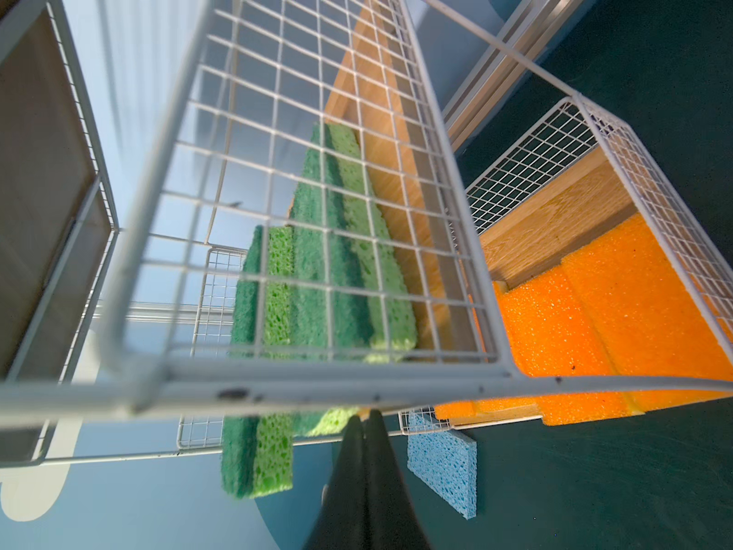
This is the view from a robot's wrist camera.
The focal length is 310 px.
distance camera the spot at (149, 30)
A) 14 cm
B) 28 cm
B
Estimate how far from the lens the spot at (64, 190) is.
A) 21 cm
B) 10 cm
A
What's the z-distance of the spot at (397, 492) from the camera?
A) 11 cm
B) 7 cm
C) 4 cm
B
Need the camera-distance difference: the spot at (41, 530) minus the spot at (619, 305).
A) 65 cm
B) 30 cm
B
Along the viewing direction, how far away is the spot at (569, 144)?
A) 13 cm
B) 29 cm
B
Is it more than 10 cm from the camera to the spot at (104, 24)?
A) Yes
B) No
A
